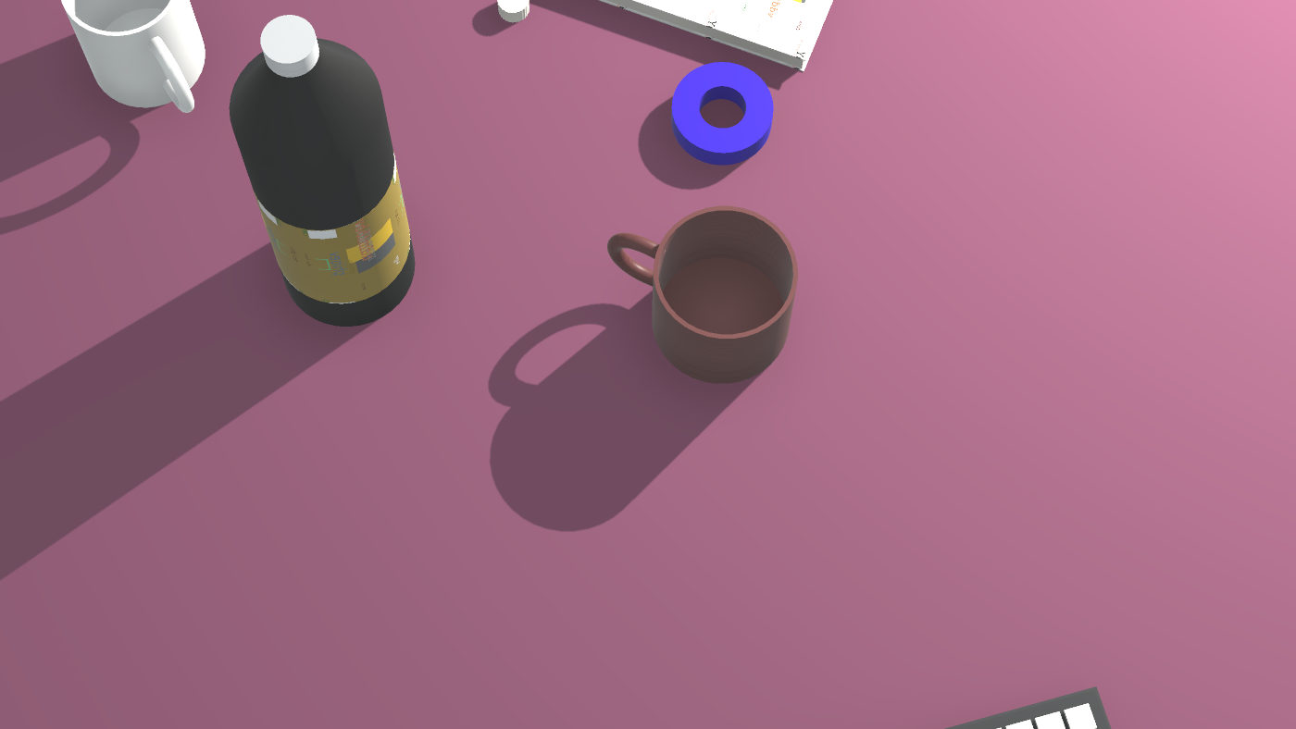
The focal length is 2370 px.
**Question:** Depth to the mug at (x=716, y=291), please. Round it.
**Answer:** 5 feet

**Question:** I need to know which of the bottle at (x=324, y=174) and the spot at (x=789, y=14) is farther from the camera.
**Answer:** the spot at (x=789, y=14)

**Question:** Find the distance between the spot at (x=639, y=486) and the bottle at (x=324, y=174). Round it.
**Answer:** 1 foot

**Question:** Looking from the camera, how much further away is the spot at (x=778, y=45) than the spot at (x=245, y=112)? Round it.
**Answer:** 1 foot

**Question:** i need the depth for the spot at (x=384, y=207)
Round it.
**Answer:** 5 feet

